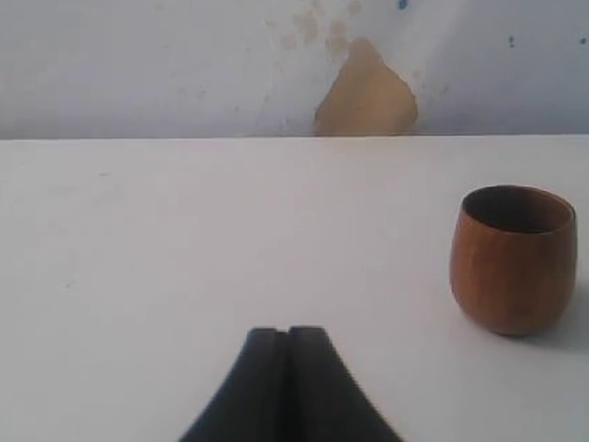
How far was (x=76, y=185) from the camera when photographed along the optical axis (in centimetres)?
61.9

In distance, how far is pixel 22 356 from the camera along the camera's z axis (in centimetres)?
40.3

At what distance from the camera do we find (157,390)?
374 millimetres

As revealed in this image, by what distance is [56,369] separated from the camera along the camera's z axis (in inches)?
15.41

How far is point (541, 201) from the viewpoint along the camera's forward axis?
420 mm

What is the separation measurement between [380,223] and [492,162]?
169 mm

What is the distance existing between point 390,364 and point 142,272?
0.193 meters

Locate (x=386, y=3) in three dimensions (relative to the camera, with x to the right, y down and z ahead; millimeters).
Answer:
(97, -230, 707)

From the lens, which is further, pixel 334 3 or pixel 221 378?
pixel 334 3

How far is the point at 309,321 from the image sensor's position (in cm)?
42.8

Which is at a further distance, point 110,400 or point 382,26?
point 382,26

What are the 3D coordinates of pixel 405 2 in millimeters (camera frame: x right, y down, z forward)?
(117, -231, 705)

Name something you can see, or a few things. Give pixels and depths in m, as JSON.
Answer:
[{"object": "brown wooden cup", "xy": [511, 257], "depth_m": 0.378}]

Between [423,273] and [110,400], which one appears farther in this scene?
[423,273]

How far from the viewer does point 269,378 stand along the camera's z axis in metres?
0.096

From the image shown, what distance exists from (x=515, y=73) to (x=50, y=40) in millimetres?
506

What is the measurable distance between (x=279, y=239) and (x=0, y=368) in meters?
0.216

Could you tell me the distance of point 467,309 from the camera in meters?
0.411
